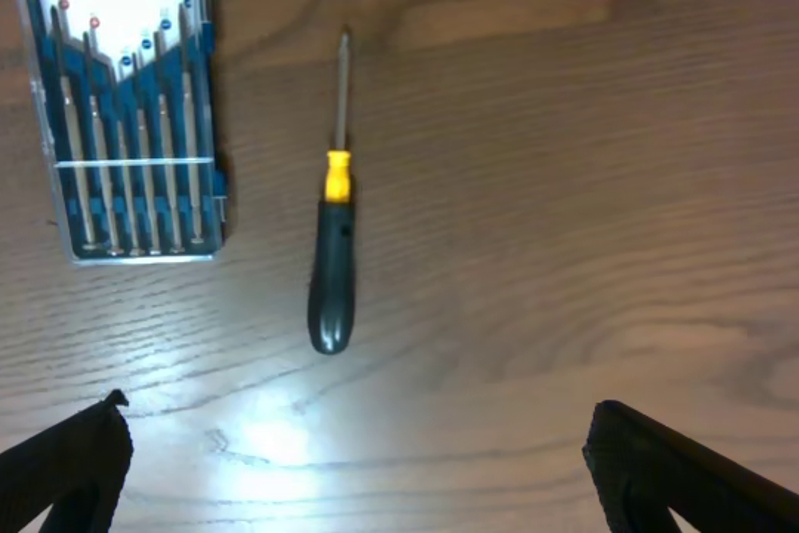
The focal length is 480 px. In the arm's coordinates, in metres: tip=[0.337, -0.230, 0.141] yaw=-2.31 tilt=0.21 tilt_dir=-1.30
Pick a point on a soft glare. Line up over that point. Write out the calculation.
Soft glare: pixel (262, 437)
Going straight down, the gripper lands at: (322, 267)
Error right in the picture ≈ -0.034 m
Error up in the picture ≈ -0.102 m
Picture right, in the arm's axes = (cos(yaw), sin(yaw)) = (cos(-2.31), sin(-2.31)) = (-0.674, -0.739)
Picture up, in the arm's axes = (-sin(yaw), cos(yaw)) = (0.739, -0.674)
Move = error right × picture right + error up × picture up = -0.034 × (-0.674, -0.739) + (-0.102) × (0.739, -0.674) = (-0.052, 0.094) m
New position = tip + move = (0.337, -0.230) + (-0.052, 0.094) = (0.285, -0.136) m
Length of the move = √((-0.052)² + 0.094²) = 0.107 m
Already lined up (within 0.02 m)? 0.107 ≥ 0.02, so no
